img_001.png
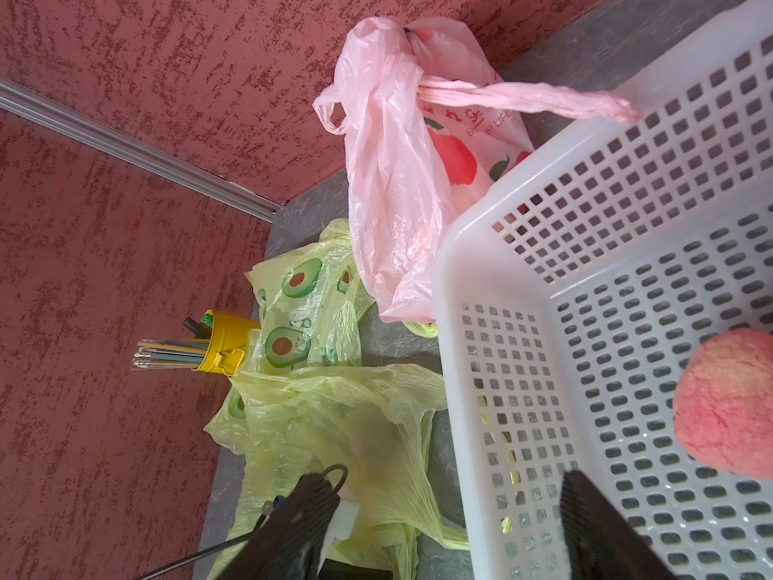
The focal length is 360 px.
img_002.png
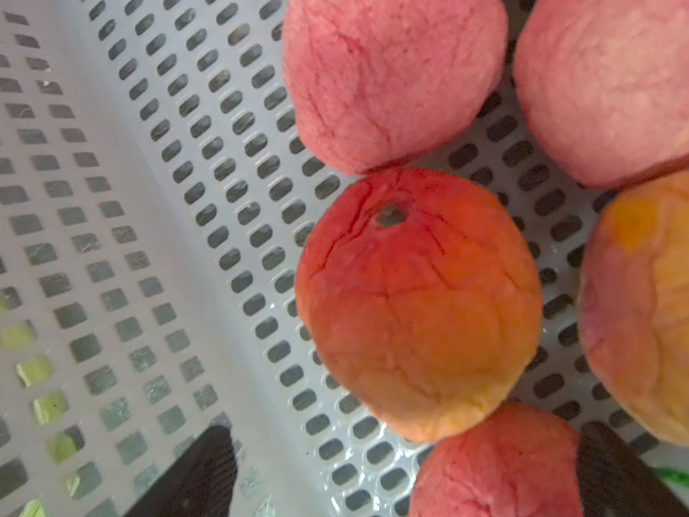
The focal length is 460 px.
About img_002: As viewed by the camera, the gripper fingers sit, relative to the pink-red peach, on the left.
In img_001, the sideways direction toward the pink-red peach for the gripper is right.
